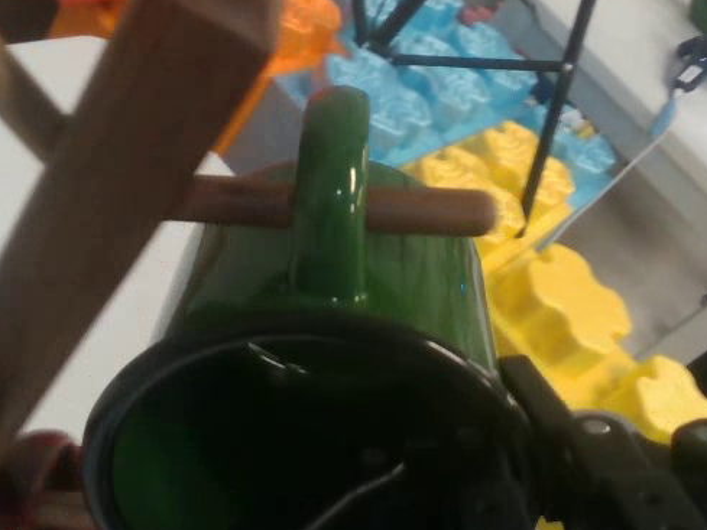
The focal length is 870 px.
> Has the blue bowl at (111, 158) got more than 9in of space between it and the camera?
Not found
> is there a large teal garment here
No
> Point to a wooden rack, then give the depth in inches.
(100, 220), 6.1in
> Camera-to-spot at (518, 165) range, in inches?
39.3
